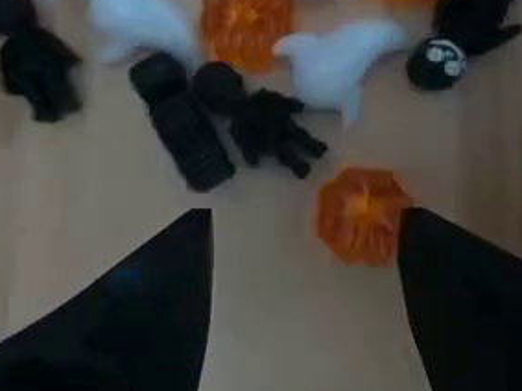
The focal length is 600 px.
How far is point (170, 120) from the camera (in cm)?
13.8
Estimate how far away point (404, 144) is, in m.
0.142
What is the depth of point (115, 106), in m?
0.149
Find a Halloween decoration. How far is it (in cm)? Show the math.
Pixel: (246, 21)
Edge pixels: (202, 0), (283, 36)
Span in the image = √((283 − 202)² + (36 − 0)²) = 89 px
Actual span ≈ 2.1 cm
Distance from the camera = focal length × actual span ÷ span in the image = 600 × 2.1 ÷ 89 = 14.2 cm
